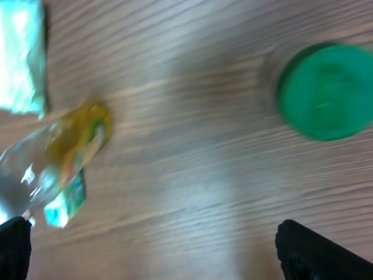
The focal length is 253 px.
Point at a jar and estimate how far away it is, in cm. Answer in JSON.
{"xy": [333, 90], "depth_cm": 16.1}
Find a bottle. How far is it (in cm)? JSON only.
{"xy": [46, 167], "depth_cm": 17.4}
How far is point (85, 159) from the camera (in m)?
0.234
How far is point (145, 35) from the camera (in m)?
0.251
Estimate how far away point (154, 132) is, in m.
0.290
